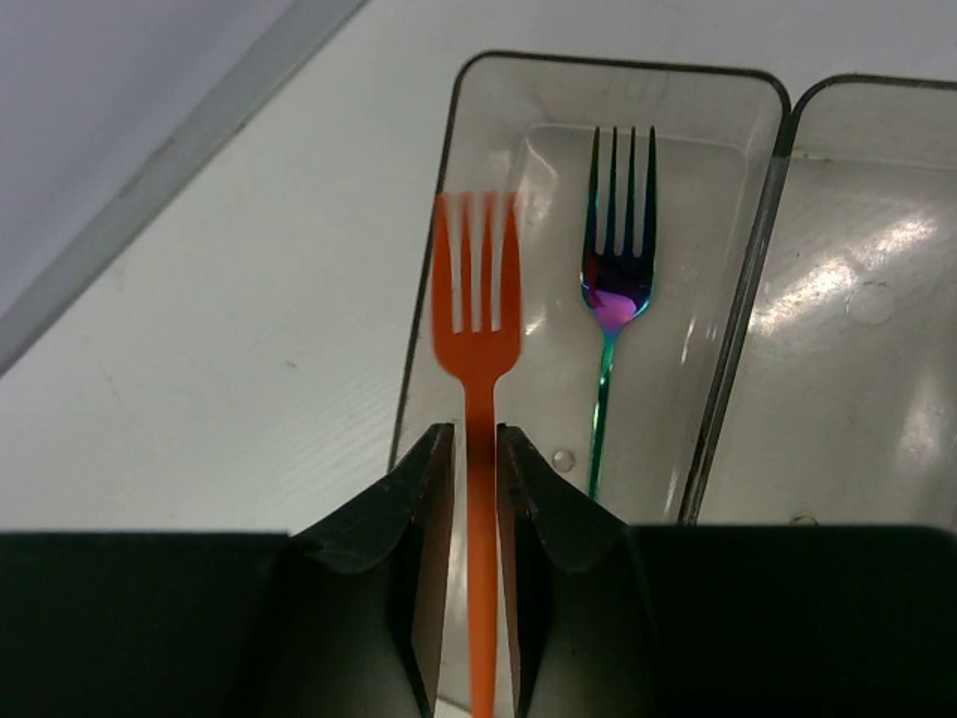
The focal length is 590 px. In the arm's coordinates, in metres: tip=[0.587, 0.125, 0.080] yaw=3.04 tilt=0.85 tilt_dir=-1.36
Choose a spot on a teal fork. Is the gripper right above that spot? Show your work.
Teal fork: at (616, 277)
Going straight down, the gripper lands at: (473, 438)
Gap right in the image ≈ 0.029 m
Gap up in the image ≈ 0.043 m
Image right, in the arm's axes = (cos(yaw), sin(yaw)) = (cos(3.04), sin(3.04)) = (-0.995, 0.101)
Image up, in the arm's axes = (-sin(yaw), cos(yaw)) = (-0.101, -0.995)
Move = gap right × image right + gap up × image up = 0.029 × (-0.995, 0.101) + 0.043 × (-0.101, -0.995) = (-0.033, -0.040) m
Target = tip + move = (0.587, 0.125) + (-0.033, -0.040) = (0.554, 0.085) m
Distance to move = √((-0.033)² + (-0.040)²) = 0.052 m
Lined up (within 0.02 m)? 0.052 ≥ 0.02, so no
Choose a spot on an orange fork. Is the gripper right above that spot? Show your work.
Orange fork: at (476, 355)
Going straight down, the gripper lands at: (473, 438)
Gap right in the image ≈ 0.003 m
Gap up in the image ≈ 0.021 m
Image right, in the arm's axes = (cos(yaw), sin(yaw)) = (cos(3.04), sin(3.04)) = (-0.995, 0.101)
Image up, in the arm's axes = (-sin(yaw), cos(yaw)) = (-0.101, -0.995)
Move = gap right × image right + gap up × image up = 0.003 × (-0.995, 0.101) + 0.021 × (-0.101, -0.995) = (-0.005, -0.021) m
Target = tip + move = (0.587, 0.125) + (-0.005, -0.021) = (0.582, 0.104) m
Distance to move = √((-0.005)² + (-0.021)²) = 0.022 m
Lined up (within 0.02 m)? 0.022 ≥ 0.02, so no
